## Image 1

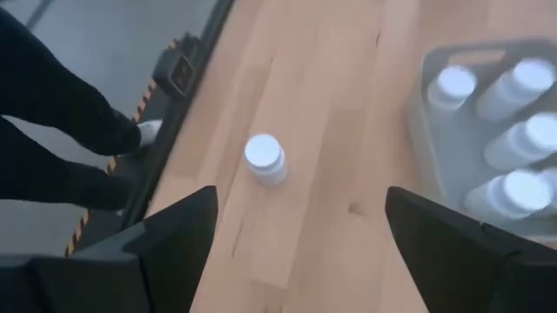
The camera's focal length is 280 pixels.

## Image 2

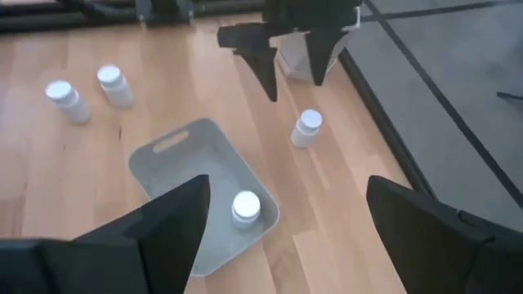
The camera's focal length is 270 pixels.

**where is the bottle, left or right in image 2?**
left

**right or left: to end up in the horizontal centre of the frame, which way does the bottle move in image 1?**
left

